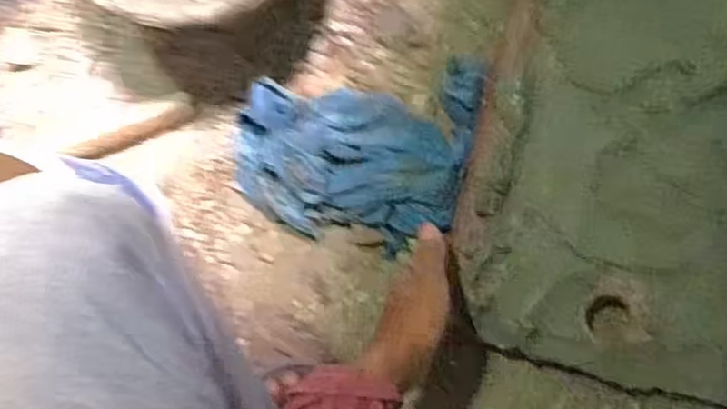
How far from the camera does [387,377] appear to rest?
47.5 cm

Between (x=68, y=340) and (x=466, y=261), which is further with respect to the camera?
(x=466, y=261)

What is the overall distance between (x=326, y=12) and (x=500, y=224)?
0.267 meters

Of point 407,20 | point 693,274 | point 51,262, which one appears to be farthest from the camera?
point 407,20

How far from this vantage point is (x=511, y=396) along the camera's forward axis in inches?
25.38

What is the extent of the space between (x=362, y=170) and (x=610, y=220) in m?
0.234

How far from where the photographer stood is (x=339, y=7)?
650 mm

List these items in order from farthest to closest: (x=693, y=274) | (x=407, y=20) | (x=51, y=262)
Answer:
(x=407, y=20) → (x=693, y=274) → (x=51, y=262)

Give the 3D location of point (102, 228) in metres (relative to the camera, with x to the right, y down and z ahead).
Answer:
(-0.129, 0.012, 0.325)

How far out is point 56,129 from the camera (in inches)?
27.72

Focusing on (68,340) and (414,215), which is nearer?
(68,340)

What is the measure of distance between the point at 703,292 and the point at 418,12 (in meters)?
0.379

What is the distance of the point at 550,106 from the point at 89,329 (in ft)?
1.469

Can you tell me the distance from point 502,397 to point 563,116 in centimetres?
27.6

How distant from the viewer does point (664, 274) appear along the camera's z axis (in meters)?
0.600

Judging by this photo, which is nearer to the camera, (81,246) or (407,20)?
(81,246)

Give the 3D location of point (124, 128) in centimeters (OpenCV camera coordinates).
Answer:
(-24.7, -7.8, 68.0)

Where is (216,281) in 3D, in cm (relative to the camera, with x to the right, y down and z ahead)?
(-14.9, 7.8, 66.8)

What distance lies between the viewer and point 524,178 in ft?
2.020

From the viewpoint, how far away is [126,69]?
2.291ft

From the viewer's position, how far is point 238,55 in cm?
65.1

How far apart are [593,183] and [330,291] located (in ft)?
0.890

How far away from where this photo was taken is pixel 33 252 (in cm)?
31.0
